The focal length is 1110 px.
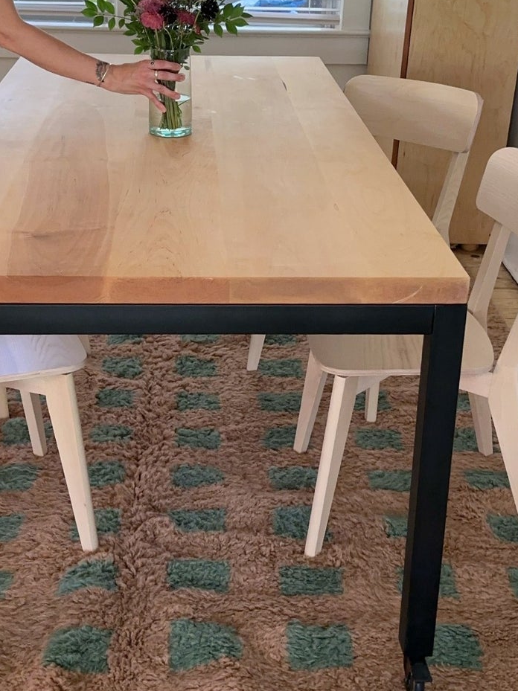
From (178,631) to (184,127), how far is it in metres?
1.04

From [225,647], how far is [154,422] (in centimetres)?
86

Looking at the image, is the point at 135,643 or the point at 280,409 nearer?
the point at 135,643

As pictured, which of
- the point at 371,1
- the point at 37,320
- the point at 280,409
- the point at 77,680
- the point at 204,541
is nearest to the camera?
the point at 37,320

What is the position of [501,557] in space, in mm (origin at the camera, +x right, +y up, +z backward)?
(504, -440, -2363)

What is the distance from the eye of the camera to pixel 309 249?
68.2 inches

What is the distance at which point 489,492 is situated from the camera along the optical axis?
259cm

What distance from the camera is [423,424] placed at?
1775 mm

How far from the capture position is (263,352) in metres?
3.25

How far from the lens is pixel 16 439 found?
108 inches

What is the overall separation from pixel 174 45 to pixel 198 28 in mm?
60

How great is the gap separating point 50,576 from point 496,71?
248 centimetres

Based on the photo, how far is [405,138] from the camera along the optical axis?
114 inches

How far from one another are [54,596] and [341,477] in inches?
29.8

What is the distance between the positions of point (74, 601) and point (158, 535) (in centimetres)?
27

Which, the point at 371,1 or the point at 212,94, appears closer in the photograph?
the point at 212,94

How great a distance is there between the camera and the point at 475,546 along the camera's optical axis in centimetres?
239

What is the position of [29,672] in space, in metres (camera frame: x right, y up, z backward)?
(-0.41, -0.58, -1.99)

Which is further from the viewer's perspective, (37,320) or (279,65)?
(279,65)

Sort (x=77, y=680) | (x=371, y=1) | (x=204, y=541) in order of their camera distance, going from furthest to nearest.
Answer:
(x=371, y=1), (x=204, y=541), (x=77, y=680)

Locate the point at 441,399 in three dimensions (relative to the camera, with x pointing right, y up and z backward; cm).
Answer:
(28, -8, -175)

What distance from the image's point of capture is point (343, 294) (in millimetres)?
1637

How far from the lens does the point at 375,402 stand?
2.78 m
